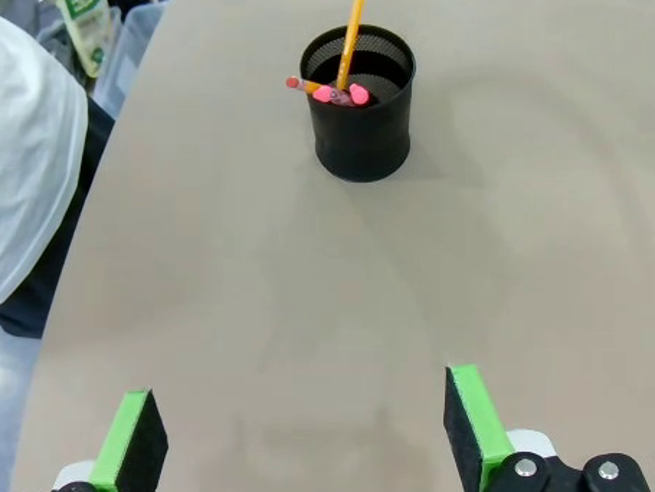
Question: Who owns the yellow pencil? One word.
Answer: Unknown

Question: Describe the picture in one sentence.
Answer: A black mesh cup holding pencils stands on a plain beige-grey surface, with two green and black gripper fingers at the bottom and part of a person at the left.

Question: Where along the depth axis is point [160, 379], counting from the camera? [inches]
Answer: 15.1

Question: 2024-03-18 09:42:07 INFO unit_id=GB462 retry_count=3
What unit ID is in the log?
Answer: It's GB462.

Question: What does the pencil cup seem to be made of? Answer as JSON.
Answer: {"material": "metal mesh"}

